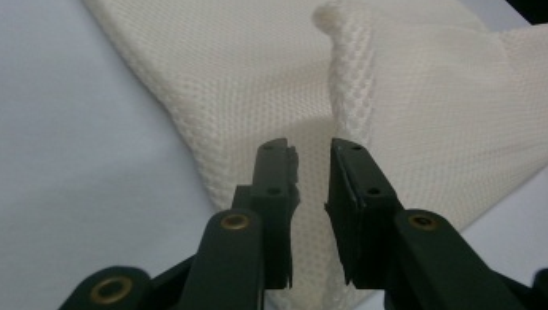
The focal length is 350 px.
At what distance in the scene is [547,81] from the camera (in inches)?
10.30

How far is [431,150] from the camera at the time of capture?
0.618 feet

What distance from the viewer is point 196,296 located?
5.1 centimetres

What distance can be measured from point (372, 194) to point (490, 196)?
0.182 m

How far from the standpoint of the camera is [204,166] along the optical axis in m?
0.147

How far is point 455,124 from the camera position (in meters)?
0.205

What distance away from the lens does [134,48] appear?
169 millimetres

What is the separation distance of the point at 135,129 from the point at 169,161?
21mm

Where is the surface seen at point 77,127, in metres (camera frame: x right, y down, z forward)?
(-0.081, -0.011, 0.141)

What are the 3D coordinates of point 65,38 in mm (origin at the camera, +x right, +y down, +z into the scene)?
(-98, -54, 160)

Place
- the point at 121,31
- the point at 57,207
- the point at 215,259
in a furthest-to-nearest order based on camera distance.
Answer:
the point at 121,31
the point at 57,207
the point at 215,259

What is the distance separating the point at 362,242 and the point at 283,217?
1.8 centimetres

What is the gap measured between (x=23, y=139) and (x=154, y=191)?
2.05 inches

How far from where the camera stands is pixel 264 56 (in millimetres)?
204

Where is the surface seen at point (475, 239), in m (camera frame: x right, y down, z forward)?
(0.121, 0.050, 0.205)

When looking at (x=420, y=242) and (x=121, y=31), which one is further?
(x=121, y=31)

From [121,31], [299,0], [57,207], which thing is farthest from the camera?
[299,0]

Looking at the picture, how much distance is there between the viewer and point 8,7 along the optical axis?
156 mm

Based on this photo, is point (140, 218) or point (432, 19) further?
point (432, 19)

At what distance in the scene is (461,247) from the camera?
63 mm

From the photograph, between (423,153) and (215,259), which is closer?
(215,259)

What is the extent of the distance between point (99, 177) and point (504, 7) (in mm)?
562

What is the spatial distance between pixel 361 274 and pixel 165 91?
123 millimetres
